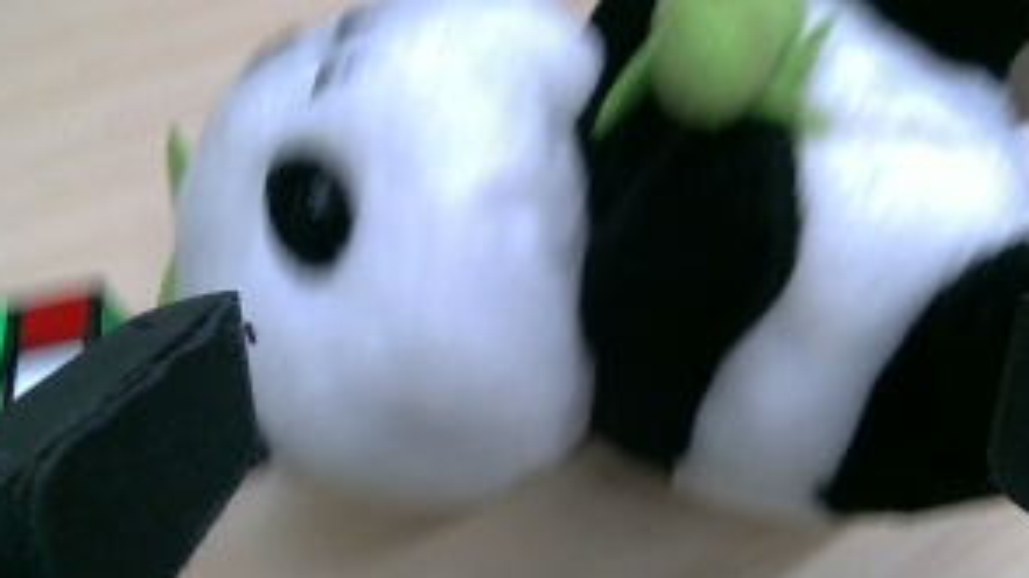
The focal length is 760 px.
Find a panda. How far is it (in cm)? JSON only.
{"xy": [379, 197], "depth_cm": 14.8}
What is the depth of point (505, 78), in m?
0.157
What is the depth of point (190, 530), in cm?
7.4
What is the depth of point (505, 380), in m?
0.154
